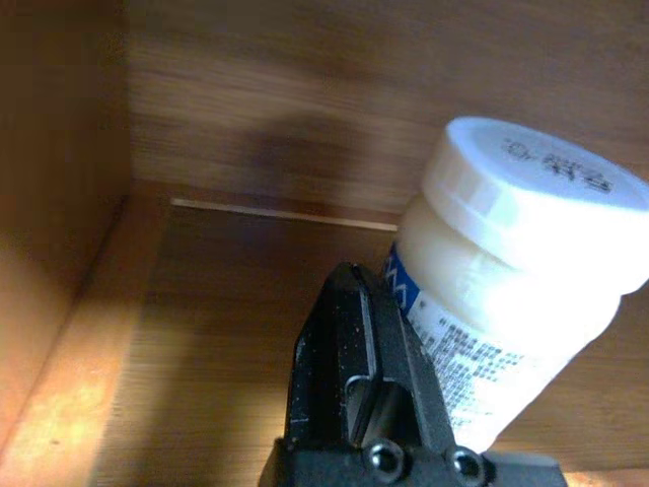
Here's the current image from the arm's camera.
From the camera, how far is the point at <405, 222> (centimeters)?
8.9 centimetres

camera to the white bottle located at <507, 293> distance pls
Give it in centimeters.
7.3 centimetres

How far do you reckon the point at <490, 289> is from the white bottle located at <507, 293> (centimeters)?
0.7 centimetres

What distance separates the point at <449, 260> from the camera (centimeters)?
7.7 centimetres

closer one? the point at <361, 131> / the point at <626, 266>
the point at <626, 266>

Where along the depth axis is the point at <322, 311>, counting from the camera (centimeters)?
8.4 centimetres

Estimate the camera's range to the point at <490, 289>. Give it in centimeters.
8.0 centimetres

